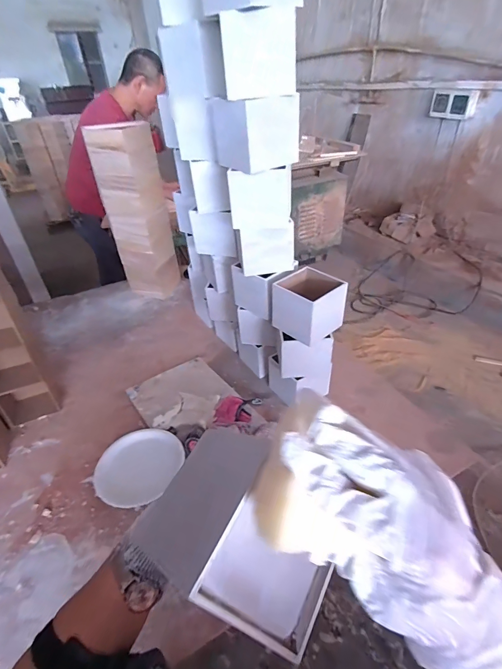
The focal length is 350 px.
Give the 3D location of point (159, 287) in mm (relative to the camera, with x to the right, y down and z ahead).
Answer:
(-337, -173, 1278)

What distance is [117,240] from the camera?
4.051 feet

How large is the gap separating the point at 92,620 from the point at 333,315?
1.966ft

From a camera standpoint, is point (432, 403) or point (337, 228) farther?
point (337, 228)

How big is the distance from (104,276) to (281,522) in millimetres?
2091

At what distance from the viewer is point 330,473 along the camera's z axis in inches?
8.24

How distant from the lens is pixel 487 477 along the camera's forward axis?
1.379 m

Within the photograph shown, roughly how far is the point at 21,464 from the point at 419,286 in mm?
2478

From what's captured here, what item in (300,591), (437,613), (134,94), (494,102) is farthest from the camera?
(494,102)

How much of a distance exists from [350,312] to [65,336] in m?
1.839

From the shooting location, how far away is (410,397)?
178.2 cm

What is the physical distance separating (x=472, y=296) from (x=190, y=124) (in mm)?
2116

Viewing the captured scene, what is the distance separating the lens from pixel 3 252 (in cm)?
123.3

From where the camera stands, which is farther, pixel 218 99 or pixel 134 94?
pixel 134 94

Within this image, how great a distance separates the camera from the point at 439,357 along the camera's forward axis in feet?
6.311

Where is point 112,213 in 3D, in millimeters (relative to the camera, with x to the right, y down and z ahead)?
(-469, -411, 1173)

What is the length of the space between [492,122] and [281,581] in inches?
110.40

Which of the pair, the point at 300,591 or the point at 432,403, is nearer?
the point at 300,591

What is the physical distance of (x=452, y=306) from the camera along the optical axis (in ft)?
7.428

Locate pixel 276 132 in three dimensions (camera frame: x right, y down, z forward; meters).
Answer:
(0.044, -0.350, 0.599)

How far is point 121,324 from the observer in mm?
1203

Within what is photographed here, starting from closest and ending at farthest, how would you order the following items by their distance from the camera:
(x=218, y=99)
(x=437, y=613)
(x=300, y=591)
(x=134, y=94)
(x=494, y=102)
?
1. (x=437, y=613)
2. (x=300, y=591)
3. (x=218, y=99)
4. (x=134, y=94)
5. (x=494, y=102)

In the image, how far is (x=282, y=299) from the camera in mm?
717
